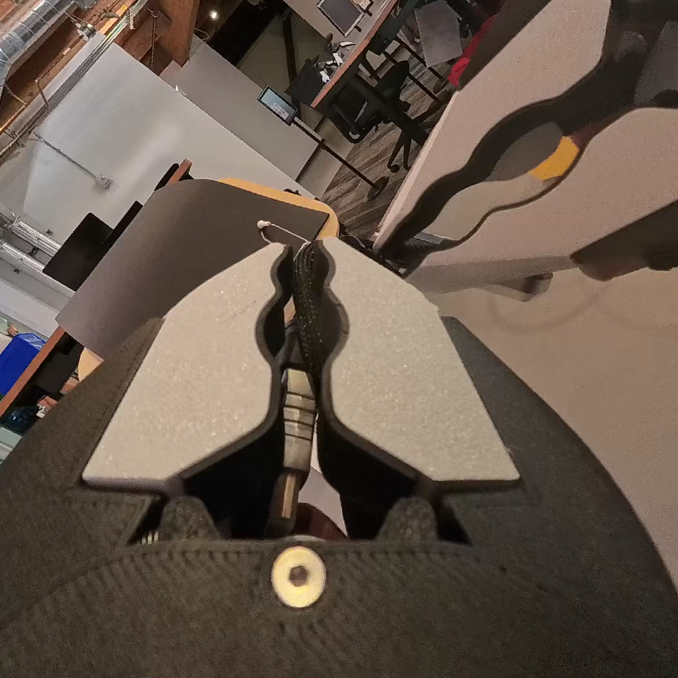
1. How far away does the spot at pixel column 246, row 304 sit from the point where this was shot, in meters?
About 0.096 m.
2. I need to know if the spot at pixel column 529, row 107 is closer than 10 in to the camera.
Yes.
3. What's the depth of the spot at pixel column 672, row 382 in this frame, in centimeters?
About 29.5 cm.
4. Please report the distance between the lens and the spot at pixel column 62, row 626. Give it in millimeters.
About 48 mm.
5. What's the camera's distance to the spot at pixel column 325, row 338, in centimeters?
About 10.6 cm.
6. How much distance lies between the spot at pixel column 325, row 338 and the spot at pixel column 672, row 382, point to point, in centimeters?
About 28.2 cm.
